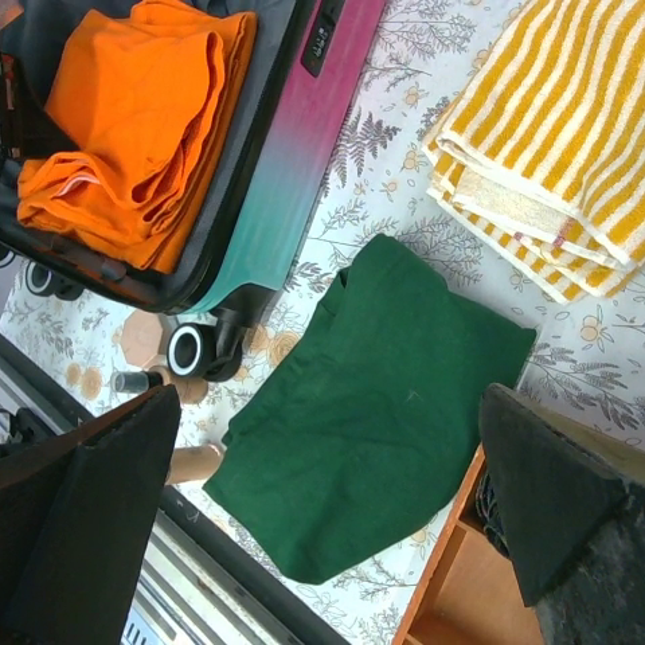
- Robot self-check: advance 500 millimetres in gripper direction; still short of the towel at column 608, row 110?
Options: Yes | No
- No
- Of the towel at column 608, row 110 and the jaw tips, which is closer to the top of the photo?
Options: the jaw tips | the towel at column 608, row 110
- the towel at column 608, row 110
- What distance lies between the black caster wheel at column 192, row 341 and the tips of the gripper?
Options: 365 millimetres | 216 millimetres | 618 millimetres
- 365 millimetres
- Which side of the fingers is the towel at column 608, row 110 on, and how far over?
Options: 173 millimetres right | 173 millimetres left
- 173 millimetres right
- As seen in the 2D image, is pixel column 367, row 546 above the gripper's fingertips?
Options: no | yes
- no
